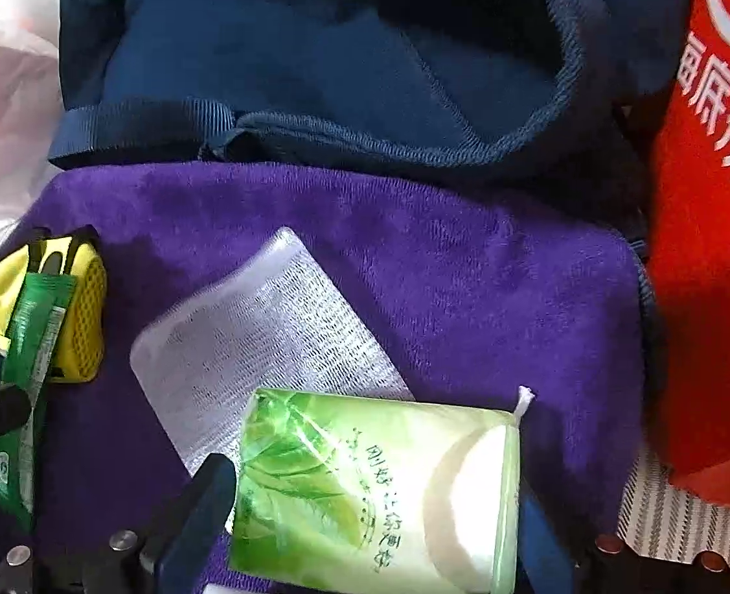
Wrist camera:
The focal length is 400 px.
Estimate the extra distance from the camera to the point at 119,318 compared with the point at 547,174.
=> ~4.4cm
Tell me the distance from the viewpoint to the point at 284,510.
=> ~9.1cm
Give me the range from the camera to the point at 117,100.
=> ~16.8cm
Which is nearest the camera out of the point at 302,495 and the point at 550,406?
=> The point at 302,495
What's the depth of the point at 236,261 in this frame?
=> ~16.7cm
